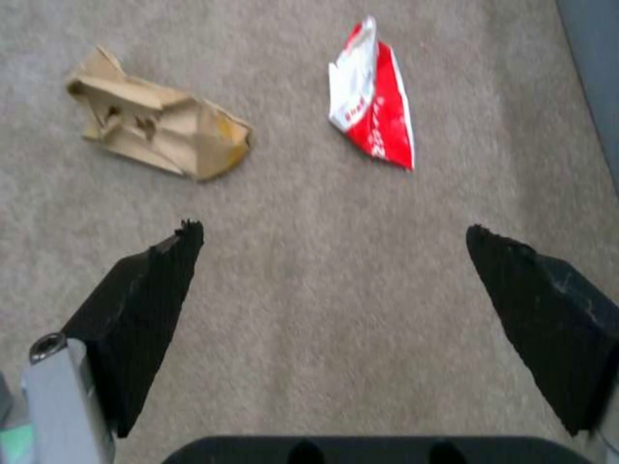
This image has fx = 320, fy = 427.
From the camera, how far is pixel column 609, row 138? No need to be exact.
Somewhere near 40cm.
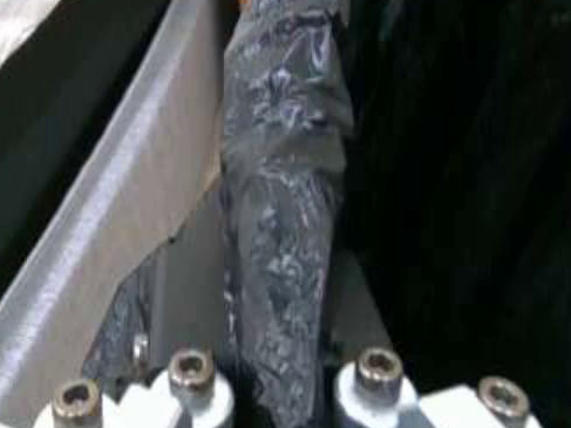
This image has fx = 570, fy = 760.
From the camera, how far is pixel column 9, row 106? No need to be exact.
Somewhere near 48cm.
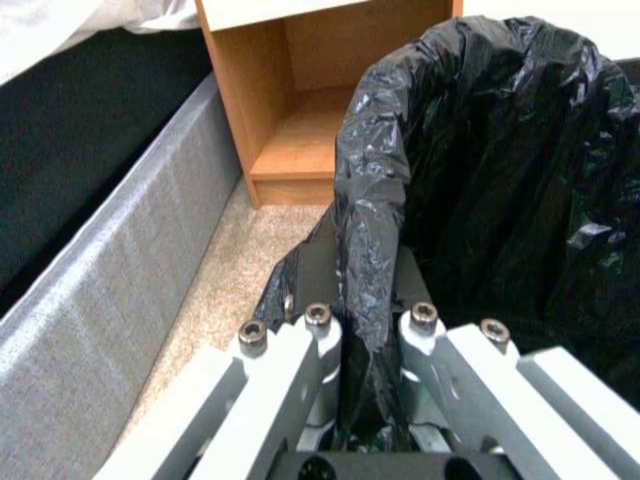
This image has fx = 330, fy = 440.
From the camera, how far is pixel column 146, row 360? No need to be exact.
Somewhere near 46cm.
